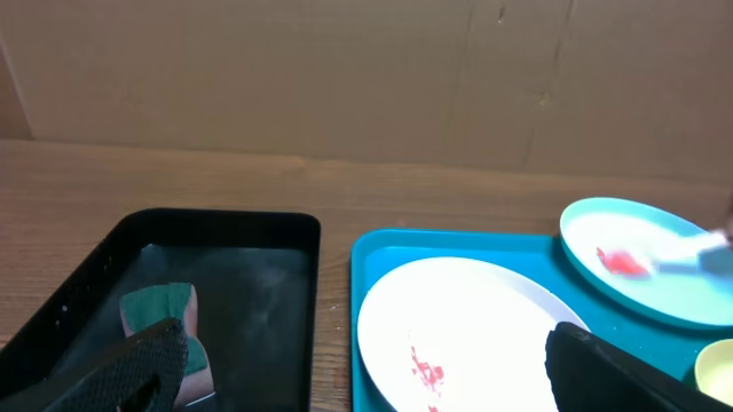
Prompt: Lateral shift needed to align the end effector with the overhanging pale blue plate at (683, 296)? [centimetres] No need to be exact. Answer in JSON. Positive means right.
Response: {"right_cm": 31}

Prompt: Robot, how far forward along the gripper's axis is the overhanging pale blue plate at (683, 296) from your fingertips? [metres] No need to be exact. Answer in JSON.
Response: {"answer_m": 0.22}

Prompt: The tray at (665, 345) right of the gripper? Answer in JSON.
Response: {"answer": true}

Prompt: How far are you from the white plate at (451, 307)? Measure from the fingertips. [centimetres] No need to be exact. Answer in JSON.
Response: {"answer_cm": 25}

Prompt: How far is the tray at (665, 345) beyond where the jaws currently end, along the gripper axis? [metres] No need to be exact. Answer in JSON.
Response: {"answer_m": 0.16}

